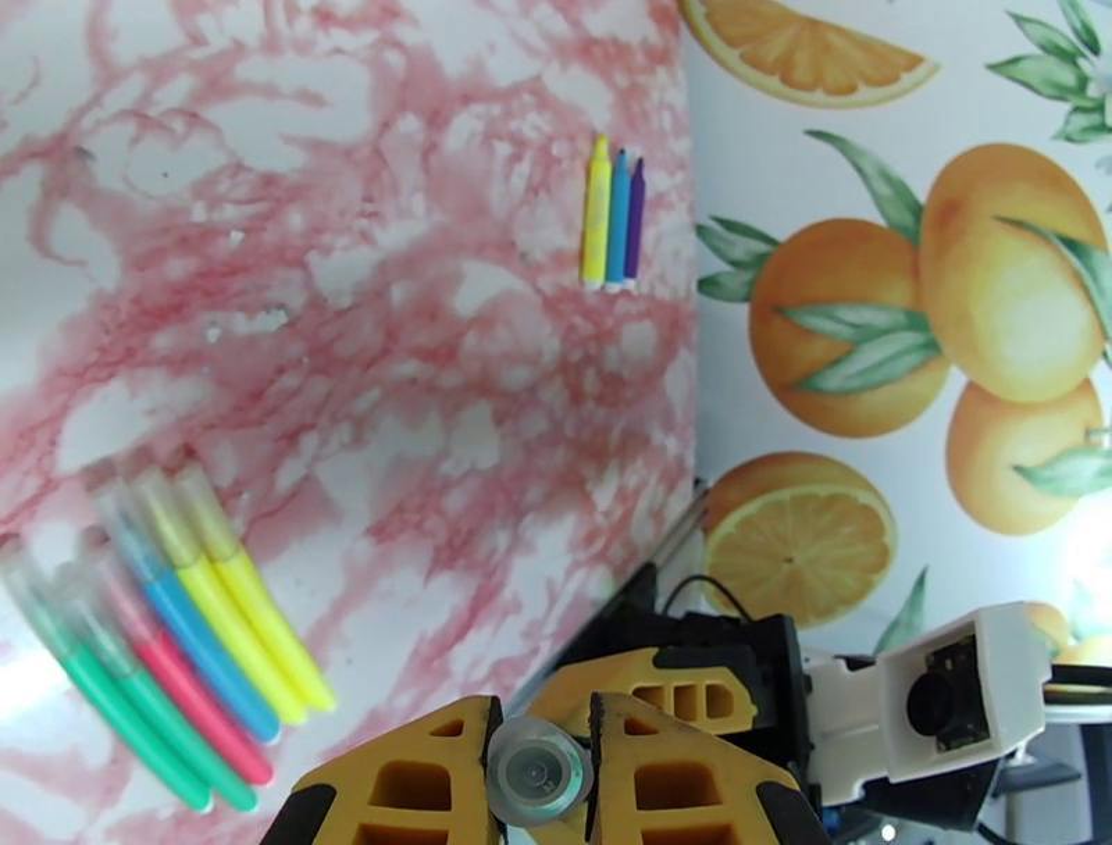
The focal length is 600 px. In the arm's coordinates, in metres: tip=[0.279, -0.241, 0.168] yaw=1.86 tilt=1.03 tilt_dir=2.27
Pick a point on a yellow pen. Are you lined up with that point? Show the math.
Yellow pen: at (199, 499)
Spot straight below the gripper: (182, 540)
Error right in the image: about 0.011 m
Error up in the image: about 0.011 m
Image right, in the arm's axes = (cos(yaw), sin(yaw)) = (cos(1.86), sin(1.86)) = (-0.285, 0.958)
Image up, in the arm's axes = (-sin(yaw), cos(yaw)) = (-0.958, -0.285)
Move = error right * image right + error up * image up = 0.011 * (-0.285, 0.958) + 0.011 * (-0.958, -0.285) = (-0.014, 0.007) m
New position = tip + move = (0.279, -0.241) + (-0.014, 0.007) = (0.265, -0.234) m
Length of the move = sqrt((-0.014)^2 + 0.007^2) = 0.016 m
Lined up (within 0.02 m)? 0.016 < 0.02, so yes
